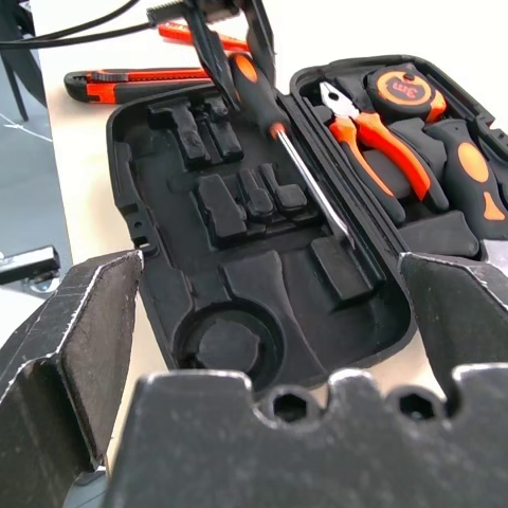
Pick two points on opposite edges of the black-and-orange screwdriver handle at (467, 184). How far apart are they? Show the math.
True size: about 3.4 cm
Endpoints: (448, 193), (492, 173)
Size in pixels = sqrt((492 - 448)^2 + (193 - 173)^2) = 48 px
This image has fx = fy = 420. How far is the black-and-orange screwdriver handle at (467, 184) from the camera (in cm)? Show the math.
Depth = focal length * true size / size in pixels = 420 * 3.4 / 48 = 29.8 cm
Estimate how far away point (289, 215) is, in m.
0.279
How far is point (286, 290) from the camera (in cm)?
24.4
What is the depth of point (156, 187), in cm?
30.3
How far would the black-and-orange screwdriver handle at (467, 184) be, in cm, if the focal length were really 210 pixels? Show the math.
Depth = focal length * true size / size in pixels = 210 * 3.4 / 48 = 14.9 cm
